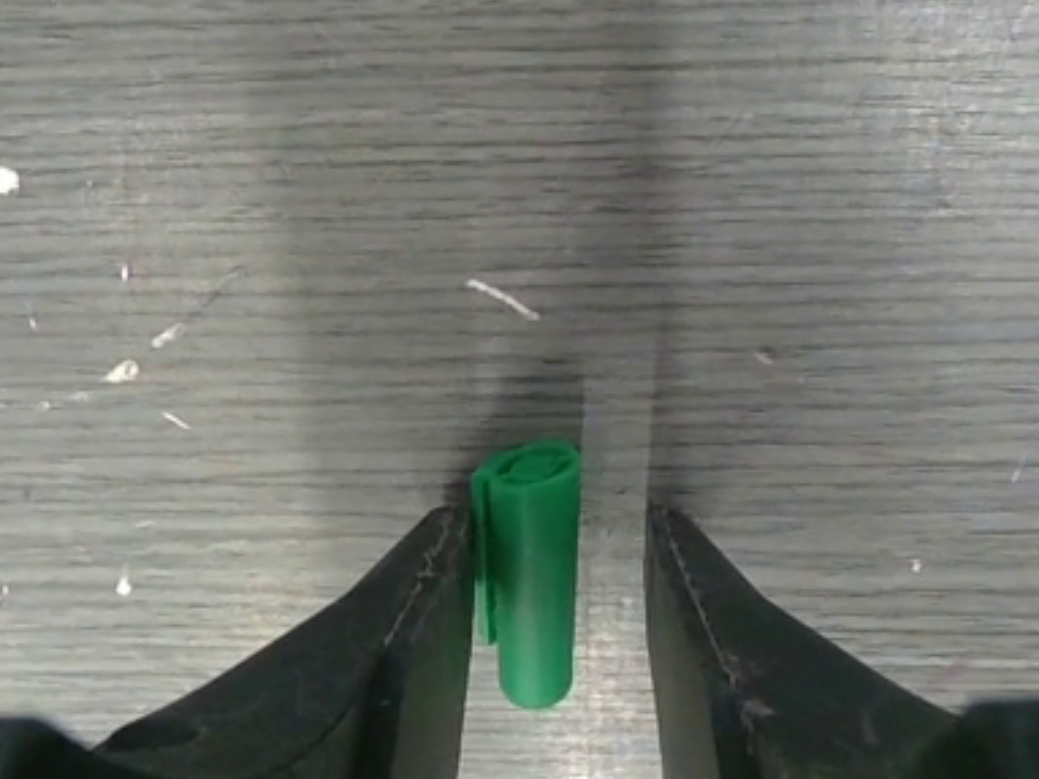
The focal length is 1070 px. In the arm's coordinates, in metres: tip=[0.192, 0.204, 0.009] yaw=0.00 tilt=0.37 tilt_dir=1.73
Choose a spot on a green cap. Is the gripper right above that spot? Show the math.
Green cap: pixel (530, 609)
Going straight down, the gripper lands at: (550, 525)
Gap right in the picture ≈ -0.002 m
Gap up in the picture ≈ -0.007 m
Picture right, in the arm's axes = (cos(yaw), sin(yaw)) = (cos(0.00), sin(0.00)) = (1.000, 0.000)
Picture up, in the arm's axes = (-sin(yaw), cos(yaw)) = (0.000, 1.000)
Move = gap right · picture right + gap up · picture up = -0.002 · (1.000, 0.000) + (-0.007) · (0.000, 1.000) = (-0.002, -0.007) m
Target = tip + move = (0.192, 0.204) + (-0.002, -0.007) = (0.190, 0.197) m
Length of the move = √((-0.002)² + (-0.007)²) = 0.007 m
Lined up (within 0.02 m)? 0.007 < 0.02, so yes
